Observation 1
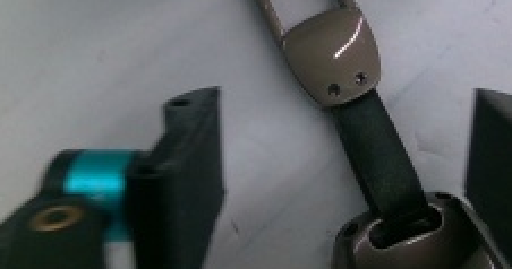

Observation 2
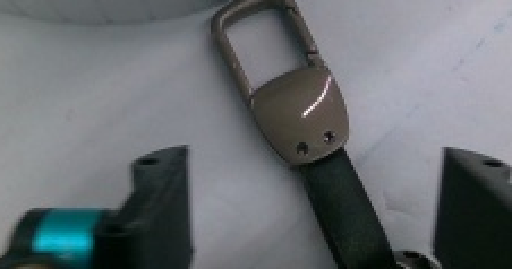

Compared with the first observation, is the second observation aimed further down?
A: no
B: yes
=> A
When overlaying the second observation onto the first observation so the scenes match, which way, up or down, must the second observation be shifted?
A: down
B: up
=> B
